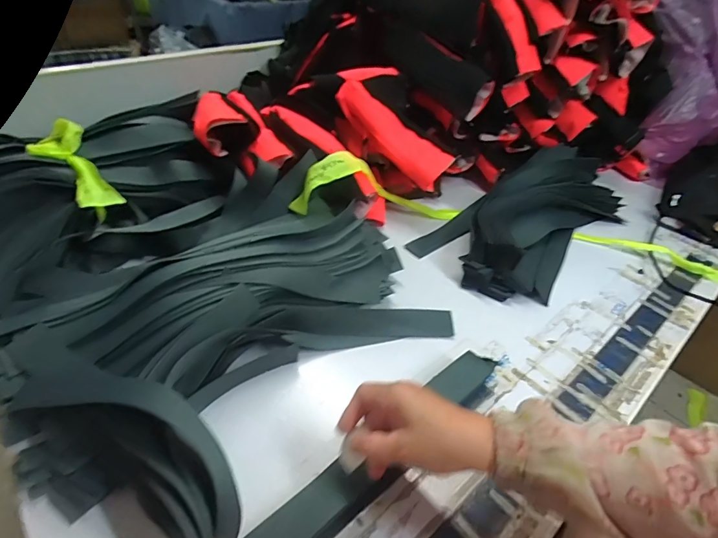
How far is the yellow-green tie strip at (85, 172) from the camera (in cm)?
57.4
